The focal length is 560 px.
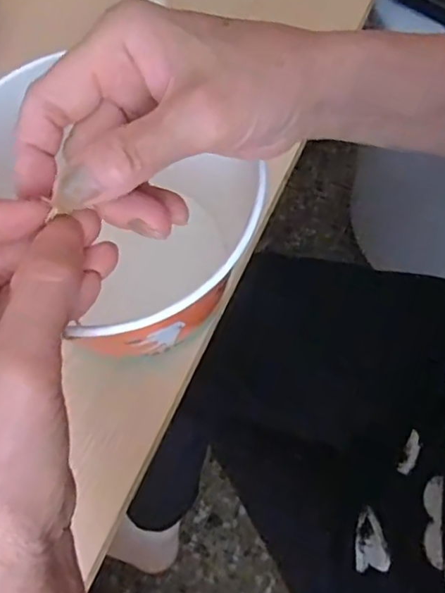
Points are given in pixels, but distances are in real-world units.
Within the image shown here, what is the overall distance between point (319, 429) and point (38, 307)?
1.078 feet

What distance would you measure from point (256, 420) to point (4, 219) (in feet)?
1.11

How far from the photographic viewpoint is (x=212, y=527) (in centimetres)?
103.5

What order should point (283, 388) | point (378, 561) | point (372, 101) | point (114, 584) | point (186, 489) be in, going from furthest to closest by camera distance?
point (114, 584) > point (186, 489) > point (283, 388) > point (378, 561) > point (372, 101)

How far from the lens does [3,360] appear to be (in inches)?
7.02

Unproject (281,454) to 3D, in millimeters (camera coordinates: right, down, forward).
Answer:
(49, 128, 499)

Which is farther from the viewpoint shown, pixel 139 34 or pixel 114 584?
pixel 114 584

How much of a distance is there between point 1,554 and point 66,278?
83 mm

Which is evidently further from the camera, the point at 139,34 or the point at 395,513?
the point at 395,513

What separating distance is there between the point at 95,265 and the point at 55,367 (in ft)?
0.17

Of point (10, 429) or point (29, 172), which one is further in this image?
point (29, 172)

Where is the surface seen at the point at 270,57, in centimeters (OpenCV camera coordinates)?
(1.8, -9.2, 20.4)

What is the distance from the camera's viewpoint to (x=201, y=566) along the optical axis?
40.03 inches

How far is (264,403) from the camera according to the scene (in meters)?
0.49

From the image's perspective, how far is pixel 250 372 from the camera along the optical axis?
19.08 inches

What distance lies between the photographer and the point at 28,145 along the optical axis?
0.701 feet

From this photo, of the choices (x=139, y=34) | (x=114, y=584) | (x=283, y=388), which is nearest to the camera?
(x=139, y=34)

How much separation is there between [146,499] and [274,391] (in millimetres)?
316

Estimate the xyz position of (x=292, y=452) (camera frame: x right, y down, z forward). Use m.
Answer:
(0.057, 0.124, 0.490)

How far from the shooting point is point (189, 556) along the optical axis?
1020 millimetres

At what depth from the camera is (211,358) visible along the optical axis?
49.3 cm

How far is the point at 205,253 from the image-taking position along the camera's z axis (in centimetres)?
39.8

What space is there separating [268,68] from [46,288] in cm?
11.3
